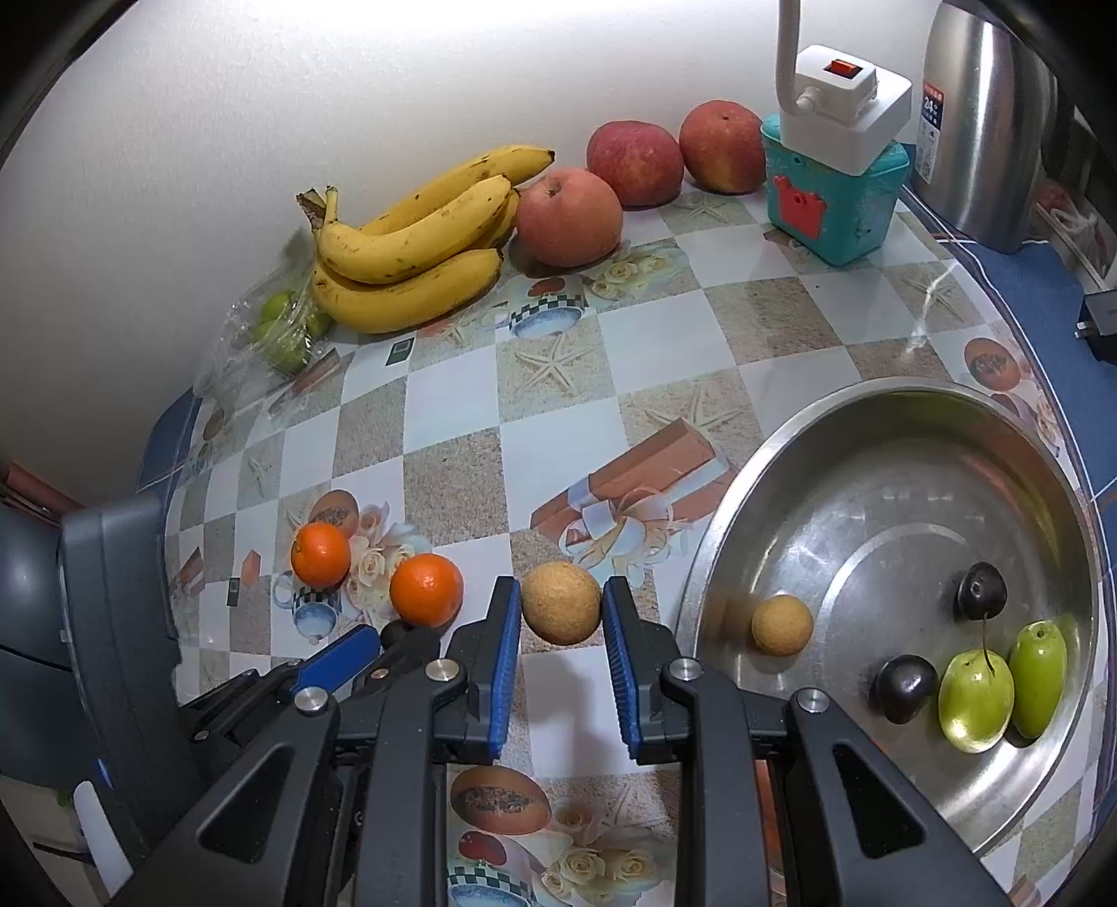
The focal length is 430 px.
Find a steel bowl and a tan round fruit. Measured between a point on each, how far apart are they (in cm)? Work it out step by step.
Steel bowl: at (863, 511), depth: about 15.9 cm
Tan round fruit: at (560, 596), depth: about 11.9 cm
Difference in the image plane: about 14.1 cm
Depth difference = 15.9 - 11.9 = 4.0 cm
Distance = sqrt(difference in the image plane^2 + depth difference^2) = sqrt(14.1^2 + 4.0^2) = 14.7 cm
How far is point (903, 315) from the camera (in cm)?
18.2
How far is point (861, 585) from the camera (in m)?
0.150
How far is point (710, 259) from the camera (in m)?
0.238
